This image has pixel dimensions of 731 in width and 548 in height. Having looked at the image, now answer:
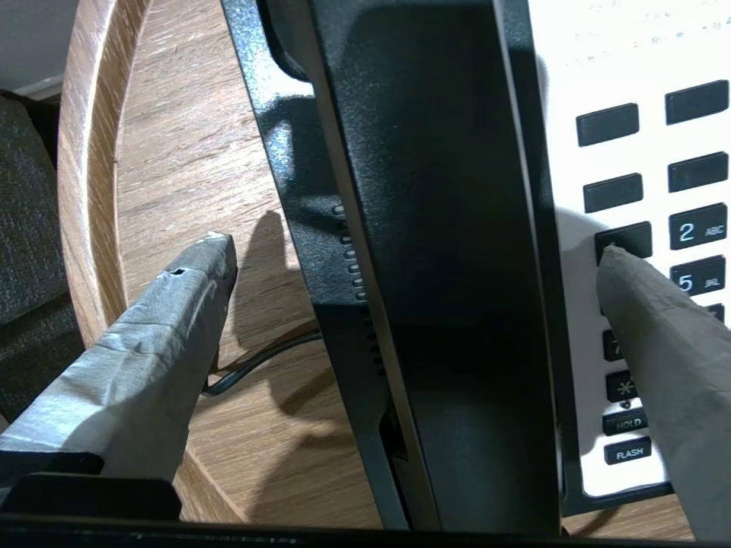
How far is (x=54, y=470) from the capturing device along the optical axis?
7.4 centimetres

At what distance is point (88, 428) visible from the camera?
82 millimetres

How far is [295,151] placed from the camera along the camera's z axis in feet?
0.407

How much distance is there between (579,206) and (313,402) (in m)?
0.122

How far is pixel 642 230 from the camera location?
136 mm

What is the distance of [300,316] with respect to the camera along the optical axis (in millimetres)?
186

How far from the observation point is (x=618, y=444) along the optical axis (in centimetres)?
15.8

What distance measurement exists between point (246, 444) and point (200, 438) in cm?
1.9

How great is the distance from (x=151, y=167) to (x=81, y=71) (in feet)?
0.117

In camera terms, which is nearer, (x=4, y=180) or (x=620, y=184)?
(x=620, y=184)

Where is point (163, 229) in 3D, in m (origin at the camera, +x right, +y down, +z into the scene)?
(-0.073, -0.016, 0.179)

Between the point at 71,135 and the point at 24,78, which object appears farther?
the point at 24,78

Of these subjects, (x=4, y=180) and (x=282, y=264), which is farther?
(x=4, y=180)

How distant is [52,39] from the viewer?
54.1 centimetres

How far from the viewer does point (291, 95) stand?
120 mm

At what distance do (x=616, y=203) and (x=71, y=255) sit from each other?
0.583ft

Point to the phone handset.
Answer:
[438, 266]

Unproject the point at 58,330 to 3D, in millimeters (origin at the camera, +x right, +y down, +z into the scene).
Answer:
(-371, 69, 594)
